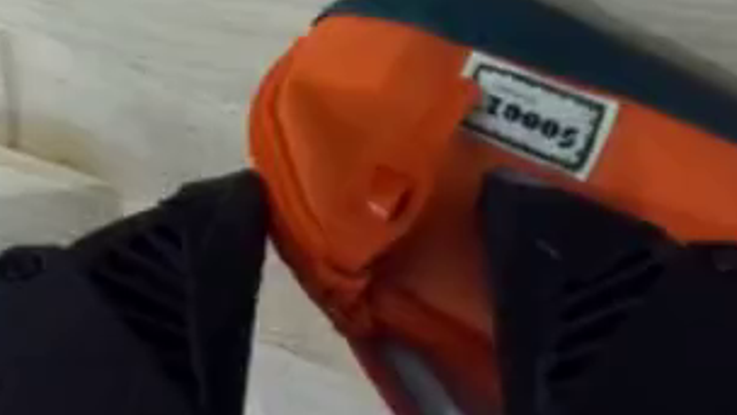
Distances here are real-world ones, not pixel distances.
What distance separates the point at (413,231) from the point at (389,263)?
~1.0 centimetres
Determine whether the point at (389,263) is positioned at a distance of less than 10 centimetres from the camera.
no
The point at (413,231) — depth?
The depth is 20.7 centimetres.
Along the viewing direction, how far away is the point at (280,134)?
Estimated at 21.7 centimetres.
